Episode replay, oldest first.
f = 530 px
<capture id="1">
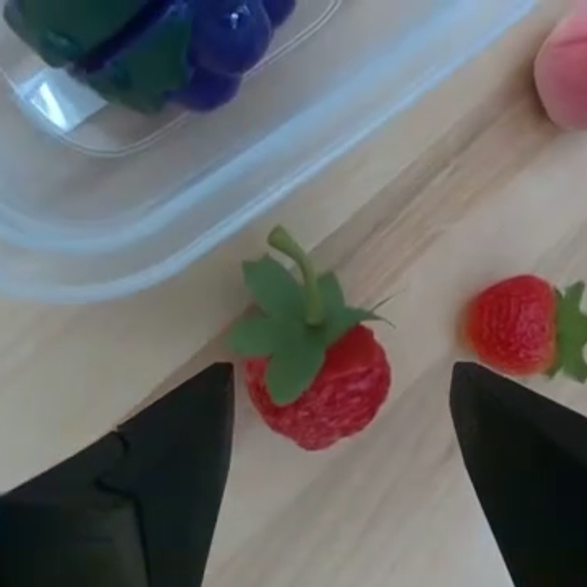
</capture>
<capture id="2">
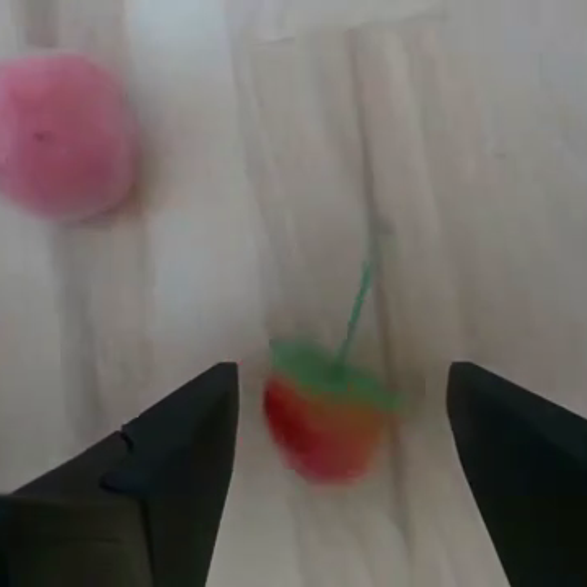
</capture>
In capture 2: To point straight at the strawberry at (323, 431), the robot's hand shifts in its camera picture down.
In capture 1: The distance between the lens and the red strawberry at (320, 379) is 11.1 centimeters.
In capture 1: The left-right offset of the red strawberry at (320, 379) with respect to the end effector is 0.6 centimeters left.
